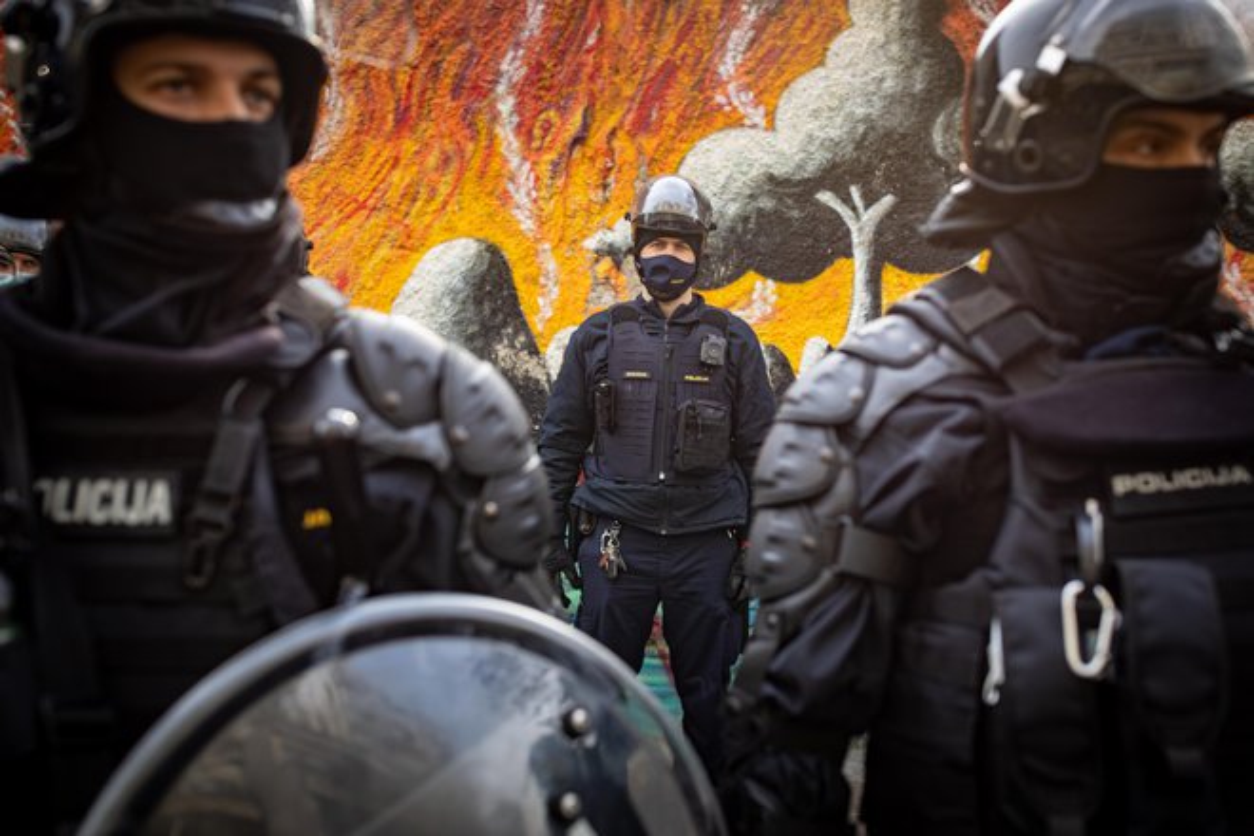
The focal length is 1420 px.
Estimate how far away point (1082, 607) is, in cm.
175.7
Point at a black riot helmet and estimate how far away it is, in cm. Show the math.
Location: (671, 213)
Endpoints: (627, 213), (713, 213)
Apparent size = 713 - 627 = 86 px
Actual size ~ 22.5 cm
Distance from the camera = focal length * actual size / apparent size = 1420 * 22.5 / 86 = 371.5 cm
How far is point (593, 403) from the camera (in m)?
3.602
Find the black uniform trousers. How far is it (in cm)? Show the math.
Location: (681, 620)
Endpoints: (624, 523), (721, 764)
Apparent size = sqrt((721 - 624)**2 + (764 - 523)**2) = 260 px
Actual size ~ 62.3 cm
Distance from the camera = focal length * actual size / apparent size = 1420 * 62.3 / 260 = 340.3 cm
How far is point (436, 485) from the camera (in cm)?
178.7
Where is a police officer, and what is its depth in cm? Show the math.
Location: (660, 460)
Endpoints: (654, 181), (711, 768)
Apparent size = sqrt((711 - 654)**2 + (768 - 181)**2) = 590 px
Actual size ~ 145.7 cm
Distance from the camera = focal length * actual size / apparent size = 1420 * 145.7 / 590 = 350.7 cm
